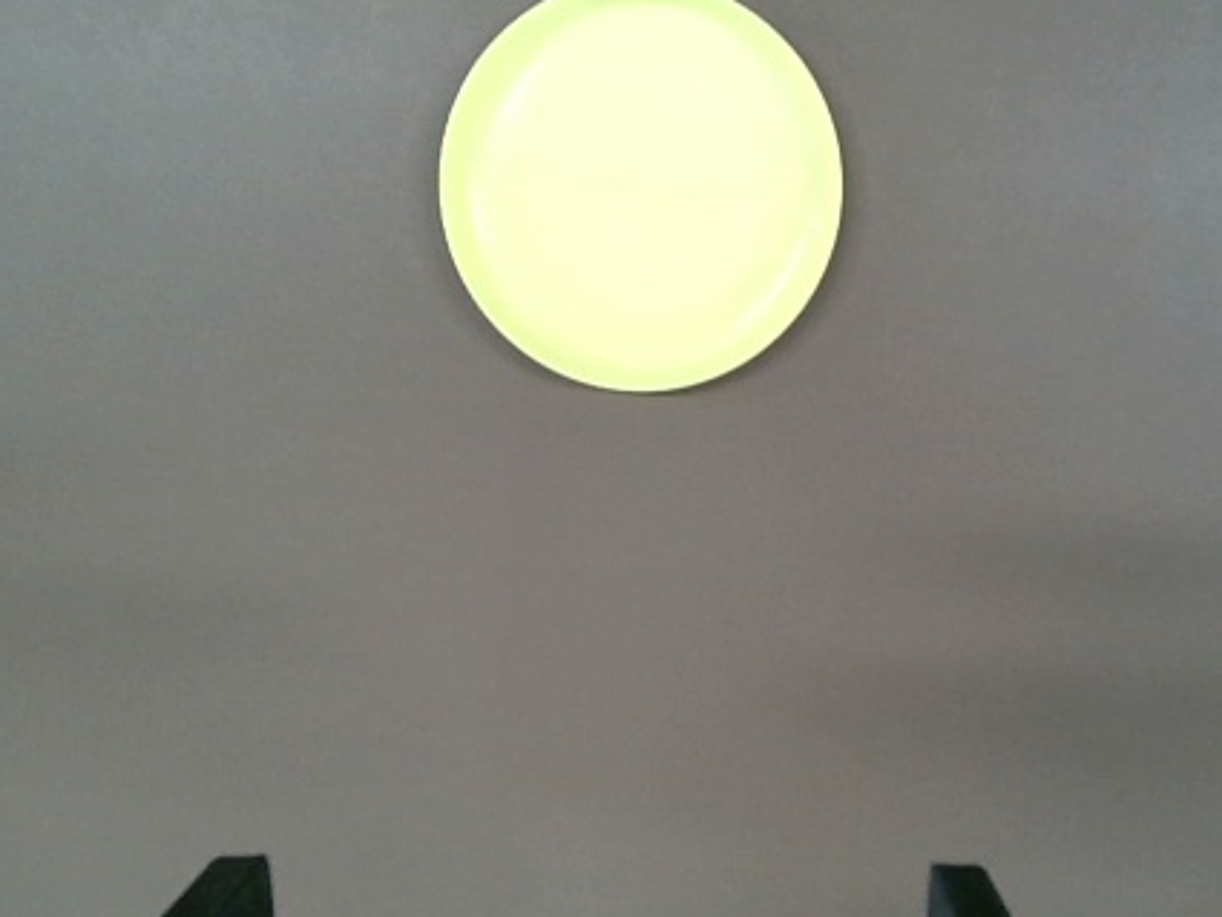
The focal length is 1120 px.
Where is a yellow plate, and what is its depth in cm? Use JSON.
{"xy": [642, 179], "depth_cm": 52.3}
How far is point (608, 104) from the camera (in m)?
0.514
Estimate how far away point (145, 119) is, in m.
0.528
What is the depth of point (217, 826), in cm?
60.7
